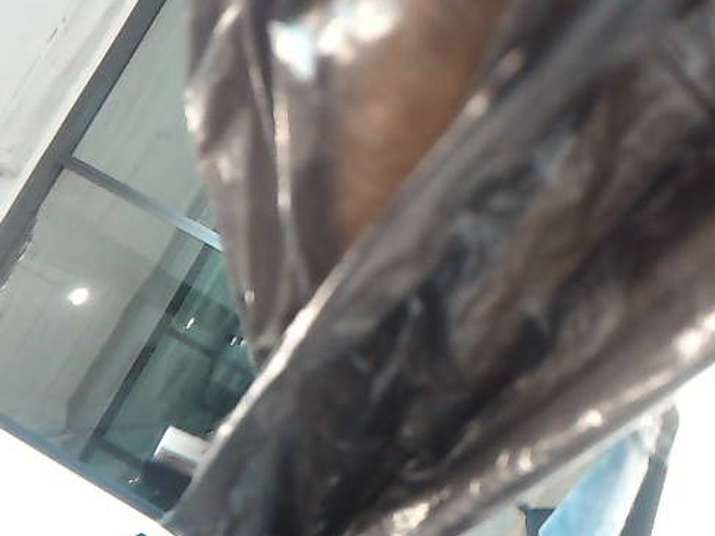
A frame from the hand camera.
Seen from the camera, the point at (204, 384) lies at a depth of 3.02 m.
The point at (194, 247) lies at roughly 3.06 m from the camera.
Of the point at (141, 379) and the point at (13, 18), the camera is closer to the point at (13, 18).
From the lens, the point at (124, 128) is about 2.93 m away.
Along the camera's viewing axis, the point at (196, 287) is 3.06 m out.
